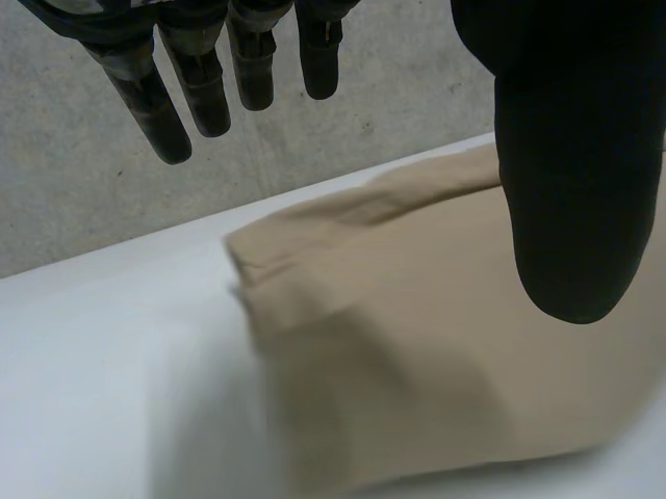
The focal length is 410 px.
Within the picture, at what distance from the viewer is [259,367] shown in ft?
0.83

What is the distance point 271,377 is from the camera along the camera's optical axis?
24.2 cm

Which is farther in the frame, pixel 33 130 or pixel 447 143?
pixel 447 143

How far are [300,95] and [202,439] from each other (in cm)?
59.9

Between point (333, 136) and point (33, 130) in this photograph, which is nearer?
point (33, 130)

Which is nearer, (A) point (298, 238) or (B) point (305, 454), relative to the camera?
(B) point (305, 454)

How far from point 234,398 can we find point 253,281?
0.15 metres

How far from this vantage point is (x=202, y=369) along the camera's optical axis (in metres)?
0.26

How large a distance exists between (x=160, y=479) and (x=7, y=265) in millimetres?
553

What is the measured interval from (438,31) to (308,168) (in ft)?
1.18

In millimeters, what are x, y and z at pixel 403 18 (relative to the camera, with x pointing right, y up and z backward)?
(123, 419, -722)

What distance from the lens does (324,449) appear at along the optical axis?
0.19 meters

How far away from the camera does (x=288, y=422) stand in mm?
210

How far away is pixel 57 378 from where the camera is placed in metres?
0.28

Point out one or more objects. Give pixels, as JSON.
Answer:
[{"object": "cloth", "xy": [416, 355]}]

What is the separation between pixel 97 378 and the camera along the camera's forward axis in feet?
0.89

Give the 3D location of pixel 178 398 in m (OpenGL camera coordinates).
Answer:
(-0.091, -0.085, -0.237)

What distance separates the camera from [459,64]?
0.80 meters
